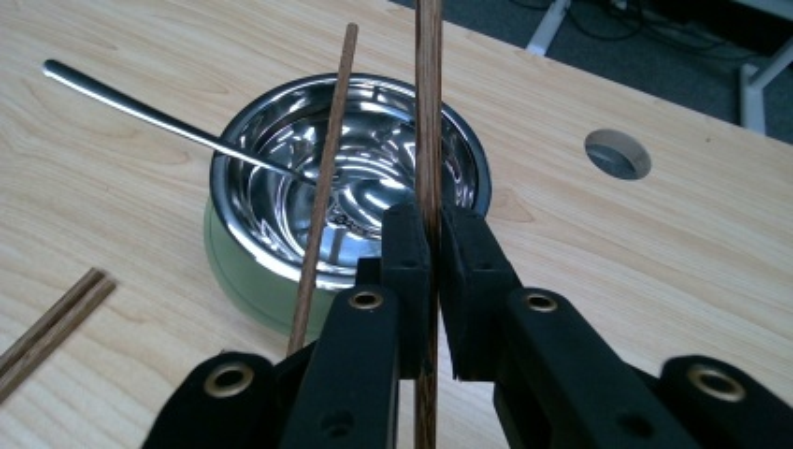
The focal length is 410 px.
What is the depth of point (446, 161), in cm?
22.8
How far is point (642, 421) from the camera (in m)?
0.047
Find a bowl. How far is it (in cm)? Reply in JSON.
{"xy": [260, 204], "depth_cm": 20.0}
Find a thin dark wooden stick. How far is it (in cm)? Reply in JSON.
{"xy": [58, 322], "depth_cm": 19.2}
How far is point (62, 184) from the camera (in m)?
0.239
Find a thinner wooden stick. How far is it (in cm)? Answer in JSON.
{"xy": [431, 214], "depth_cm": 10.3}
